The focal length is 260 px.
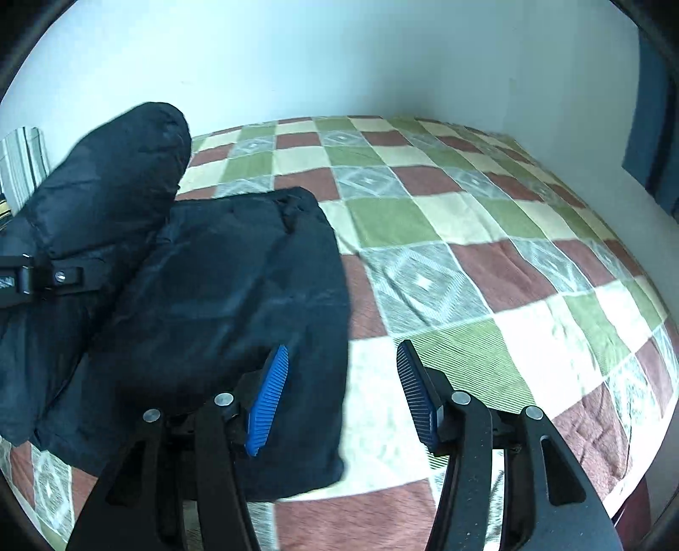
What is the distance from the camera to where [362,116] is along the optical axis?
0.560 metres

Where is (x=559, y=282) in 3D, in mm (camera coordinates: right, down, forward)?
(223, 3, 195)

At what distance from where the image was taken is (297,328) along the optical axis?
0.161 m

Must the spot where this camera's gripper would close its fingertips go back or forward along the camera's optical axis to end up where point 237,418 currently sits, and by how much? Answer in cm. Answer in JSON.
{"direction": "back", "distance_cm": 6.4}

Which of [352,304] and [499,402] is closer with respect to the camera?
[499,402]

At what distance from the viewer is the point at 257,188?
0.313 metres

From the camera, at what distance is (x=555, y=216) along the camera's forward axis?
0.286 metres

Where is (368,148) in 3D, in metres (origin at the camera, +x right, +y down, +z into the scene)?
(0.050, -0.223, 0.403)

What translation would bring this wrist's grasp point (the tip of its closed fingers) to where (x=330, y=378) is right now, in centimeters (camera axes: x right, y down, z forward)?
(-0.6, 2.1, 1.5)

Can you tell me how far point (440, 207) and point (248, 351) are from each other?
25.3cm

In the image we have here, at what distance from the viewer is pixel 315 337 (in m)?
0.160

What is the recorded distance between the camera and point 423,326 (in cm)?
17.4

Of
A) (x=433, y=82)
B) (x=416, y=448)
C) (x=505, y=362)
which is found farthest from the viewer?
(x=433, y=82)

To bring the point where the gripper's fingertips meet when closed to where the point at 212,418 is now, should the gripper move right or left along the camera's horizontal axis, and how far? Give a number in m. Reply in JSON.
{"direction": "left", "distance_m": 0.037}

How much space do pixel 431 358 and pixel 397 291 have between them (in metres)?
0.060

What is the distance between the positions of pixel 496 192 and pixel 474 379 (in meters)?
0.295

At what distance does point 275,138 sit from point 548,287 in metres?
0.506

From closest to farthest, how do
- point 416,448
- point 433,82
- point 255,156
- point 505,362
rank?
point 416,448 → point 505,362 → point 255,156 → point 433,82

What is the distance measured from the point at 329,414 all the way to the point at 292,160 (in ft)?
1.186

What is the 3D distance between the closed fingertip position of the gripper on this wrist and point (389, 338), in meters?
0.052

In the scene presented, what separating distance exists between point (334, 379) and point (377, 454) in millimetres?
52

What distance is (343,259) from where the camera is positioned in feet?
0.734

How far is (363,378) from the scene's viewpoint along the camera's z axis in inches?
5.89

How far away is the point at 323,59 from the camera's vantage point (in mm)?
461

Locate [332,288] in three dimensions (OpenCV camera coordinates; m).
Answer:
(-0.005, 0.006, 0.187)

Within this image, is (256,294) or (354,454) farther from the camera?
(256,294)
